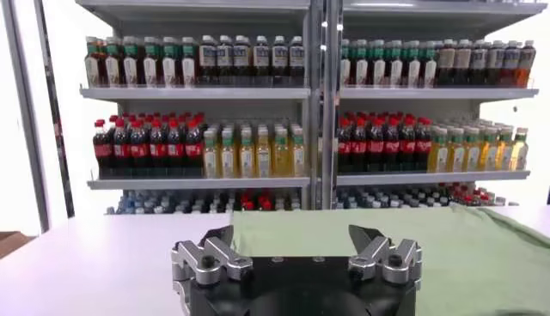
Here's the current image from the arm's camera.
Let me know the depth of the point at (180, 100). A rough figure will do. 1.40 m.
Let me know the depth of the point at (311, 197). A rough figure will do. 1.17 m.
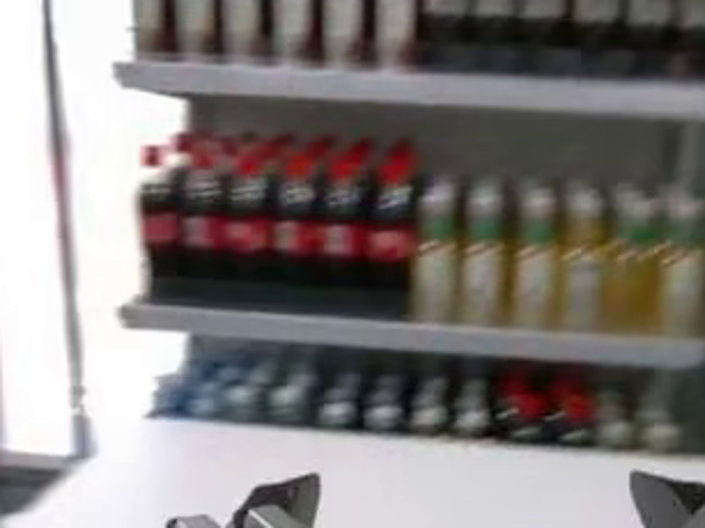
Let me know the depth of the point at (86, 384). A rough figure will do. 1.15 m.
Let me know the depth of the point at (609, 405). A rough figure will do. 1.21 m.
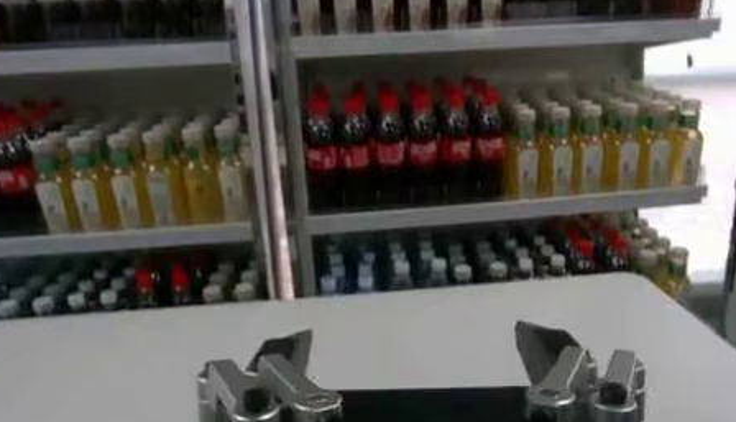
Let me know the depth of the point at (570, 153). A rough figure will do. 1.14 m.
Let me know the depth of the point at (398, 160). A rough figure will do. 1.14 m.
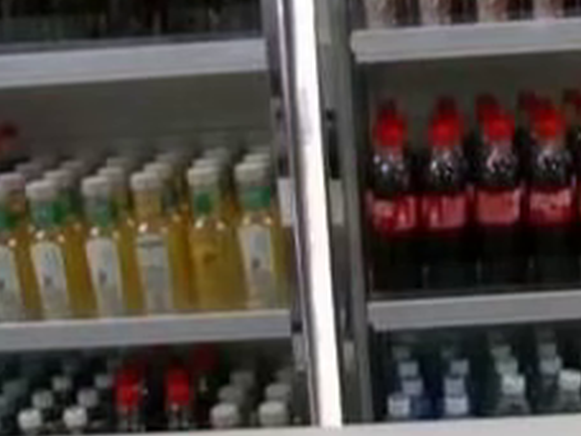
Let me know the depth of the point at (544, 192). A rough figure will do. 1.11 m.
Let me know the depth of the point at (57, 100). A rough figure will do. 1.51 m.
